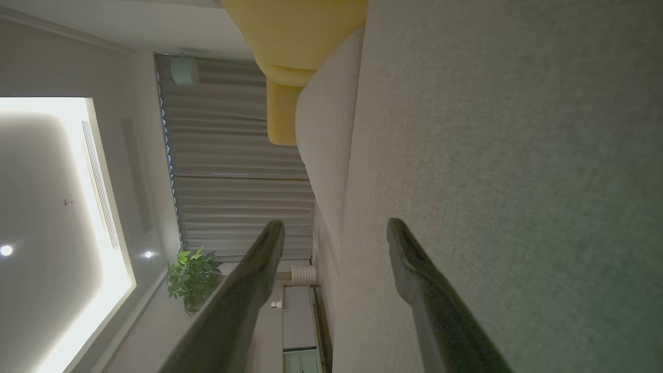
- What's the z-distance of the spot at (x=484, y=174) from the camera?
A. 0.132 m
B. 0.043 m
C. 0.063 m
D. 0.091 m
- A
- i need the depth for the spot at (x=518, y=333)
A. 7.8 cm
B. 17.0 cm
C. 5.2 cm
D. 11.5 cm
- D
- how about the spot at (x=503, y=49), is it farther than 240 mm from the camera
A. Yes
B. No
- B
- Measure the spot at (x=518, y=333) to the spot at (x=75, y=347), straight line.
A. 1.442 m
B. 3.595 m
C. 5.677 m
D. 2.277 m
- B
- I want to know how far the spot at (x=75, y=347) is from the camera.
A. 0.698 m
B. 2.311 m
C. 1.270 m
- B
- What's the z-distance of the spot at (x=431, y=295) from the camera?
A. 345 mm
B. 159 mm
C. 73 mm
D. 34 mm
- C
